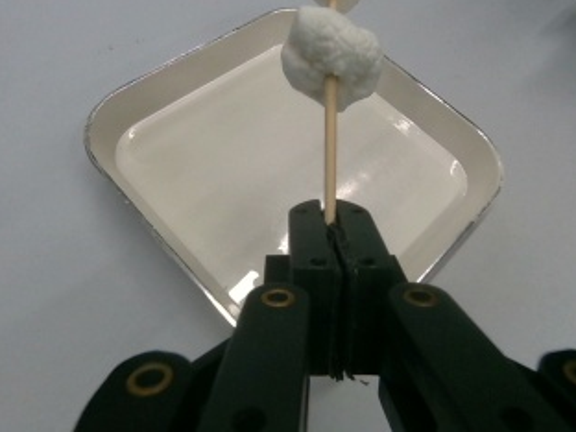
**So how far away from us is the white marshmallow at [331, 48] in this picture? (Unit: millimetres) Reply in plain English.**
The white marshmallow at [331, 48] appears at a camera distance of 101 mm.

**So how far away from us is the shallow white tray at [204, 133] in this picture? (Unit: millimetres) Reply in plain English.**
The shallow white tray at [204, 133] appears at a camera distance of 194 mm.

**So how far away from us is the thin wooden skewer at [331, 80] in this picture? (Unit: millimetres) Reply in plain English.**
The thin wooden skewer at [331, 80] appears at a camera distance of 112 mm.

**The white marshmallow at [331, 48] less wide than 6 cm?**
yes

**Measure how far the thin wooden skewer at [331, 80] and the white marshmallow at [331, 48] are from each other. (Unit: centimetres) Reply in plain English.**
Straight-line distance, the thin wooden skewer at [331, 80] to the white marshmallow at [331, 48]: 1.1 cm.

